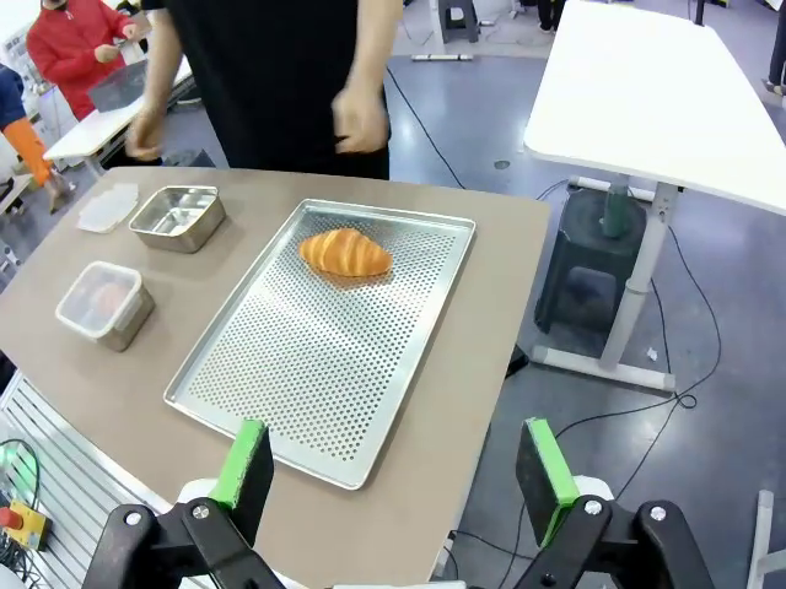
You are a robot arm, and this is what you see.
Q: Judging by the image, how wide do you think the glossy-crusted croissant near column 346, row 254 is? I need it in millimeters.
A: Roughly 71 mm.
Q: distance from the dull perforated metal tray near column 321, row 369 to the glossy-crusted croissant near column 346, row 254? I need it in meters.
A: Roughly 0.160 m.
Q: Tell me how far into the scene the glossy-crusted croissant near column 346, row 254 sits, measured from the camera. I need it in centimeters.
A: Roughly 59.2 cm.
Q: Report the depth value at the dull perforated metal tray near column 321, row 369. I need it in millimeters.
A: Roughly 533 mm.
